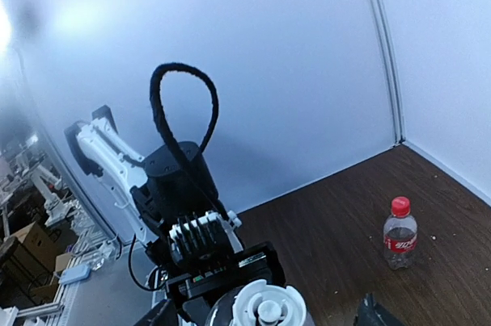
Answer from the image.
If a visual-servo error is the white cap near (x=270, y=307)'s pixel position minus the red cap near (x=399, y=202)'s, does the x part of that error point right or left?
left
If you tore the picture into two strips with a vertical tear separating the bottle near (x=399, y=229) from the white cap near (x=270, y=307), which strip would the bottle near (x=399, y=229) be on, the right or left strip?
right
Moving the red cap near (x=399, y=202) which way, left or right, would make it more off-centre in the picture?
right
In the OpenGL convention, where the camera looks down the negative z axis, which object has a z value nearer to zero, the white cap near (x=270, y=307) or the red cap near (x=399, y=202)?
the white cap
